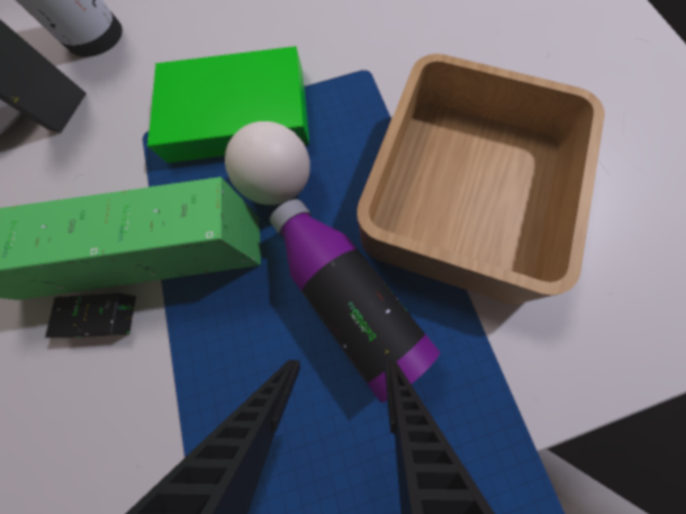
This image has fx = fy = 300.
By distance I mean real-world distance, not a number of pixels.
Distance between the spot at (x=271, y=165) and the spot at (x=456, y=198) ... 15.7 centimetres
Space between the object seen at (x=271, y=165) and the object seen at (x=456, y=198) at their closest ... 5.4 centimetres
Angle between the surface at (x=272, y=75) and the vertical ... 90 deg
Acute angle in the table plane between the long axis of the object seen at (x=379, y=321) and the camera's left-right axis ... 53 deg
